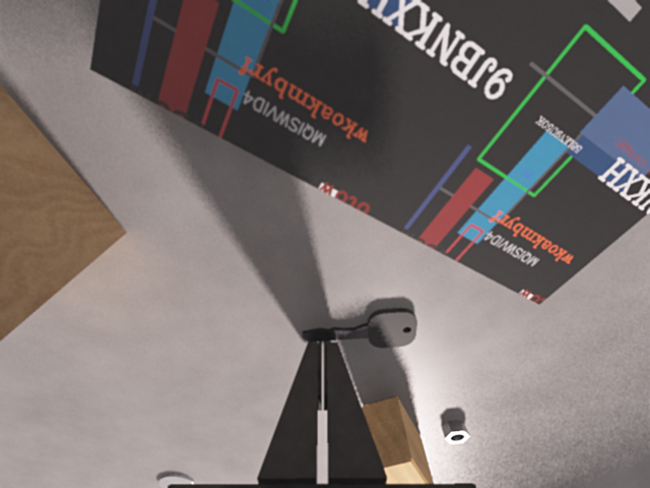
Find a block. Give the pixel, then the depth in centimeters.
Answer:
[397, 442], 15.1 centimeters

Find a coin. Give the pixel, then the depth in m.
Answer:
[175, 479], 0.214 m

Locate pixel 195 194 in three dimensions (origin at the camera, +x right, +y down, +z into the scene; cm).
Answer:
(-4.7, -1.8, 10.9)

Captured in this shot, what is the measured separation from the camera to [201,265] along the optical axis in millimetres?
124

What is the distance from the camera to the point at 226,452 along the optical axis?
0.200 meters

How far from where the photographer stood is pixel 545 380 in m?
0.166

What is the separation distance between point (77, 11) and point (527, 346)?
8.49 inches

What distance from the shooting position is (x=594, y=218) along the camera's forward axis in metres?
0.099

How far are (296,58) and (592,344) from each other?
0.188m

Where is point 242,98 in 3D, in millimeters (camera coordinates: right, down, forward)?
(-22, -38, 80)

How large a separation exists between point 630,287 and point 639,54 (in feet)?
0.342

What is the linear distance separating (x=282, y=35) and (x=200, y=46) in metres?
0.020

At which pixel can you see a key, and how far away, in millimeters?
(376,329), 140 millimeters

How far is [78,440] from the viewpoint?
0.190 metres

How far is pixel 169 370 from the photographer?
157 millimetres

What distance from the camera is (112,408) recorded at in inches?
6.83

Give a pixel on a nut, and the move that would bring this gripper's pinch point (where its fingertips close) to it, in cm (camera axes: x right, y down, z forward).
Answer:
(457, 429), offset (8.0, 5.9, 3.3)

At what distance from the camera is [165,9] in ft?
0.230
